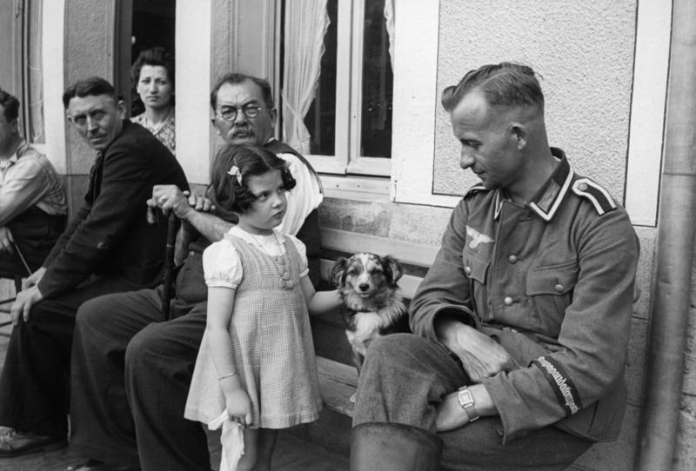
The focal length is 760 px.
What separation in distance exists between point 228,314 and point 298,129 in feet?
7.13

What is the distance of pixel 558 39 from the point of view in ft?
10.1

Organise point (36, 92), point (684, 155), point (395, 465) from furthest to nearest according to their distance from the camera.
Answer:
point (36, 92) → point (684, 155) → point (395, 465)

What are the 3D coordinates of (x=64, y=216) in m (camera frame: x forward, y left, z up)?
(5.43, 2.02, 0.13)

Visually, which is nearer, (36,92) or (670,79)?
(670,79)

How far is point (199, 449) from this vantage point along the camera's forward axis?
3.39 m

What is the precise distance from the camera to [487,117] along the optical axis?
239cm

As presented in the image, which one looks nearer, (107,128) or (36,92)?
(107,128)

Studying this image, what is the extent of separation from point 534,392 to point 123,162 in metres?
2.64

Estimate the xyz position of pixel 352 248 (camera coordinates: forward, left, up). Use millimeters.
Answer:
(3895, -24, -64)

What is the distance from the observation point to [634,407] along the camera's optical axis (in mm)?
2918

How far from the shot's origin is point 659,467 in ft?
9.15

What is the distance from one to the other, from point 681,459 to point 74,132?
499 centimetres

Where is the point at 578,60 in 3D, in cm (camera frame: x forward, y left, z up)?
(303, -91, 70)

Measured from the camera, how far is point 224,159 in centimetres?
309

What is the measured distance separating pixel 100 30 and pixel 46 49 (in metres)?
0.46

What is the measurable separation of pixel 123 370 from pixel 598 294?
2.43 m

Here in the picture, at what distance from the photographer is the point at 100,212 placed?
398cm

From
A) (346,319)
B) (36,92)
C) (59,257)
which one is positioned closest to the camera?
(346,319)

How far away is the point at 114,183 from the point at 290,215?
41.9 inches

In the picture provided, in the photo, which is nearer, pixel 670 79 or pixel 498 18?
pixel 670 79

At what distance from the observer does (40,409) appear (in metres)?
4.07

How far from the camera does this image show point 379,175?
169 inches
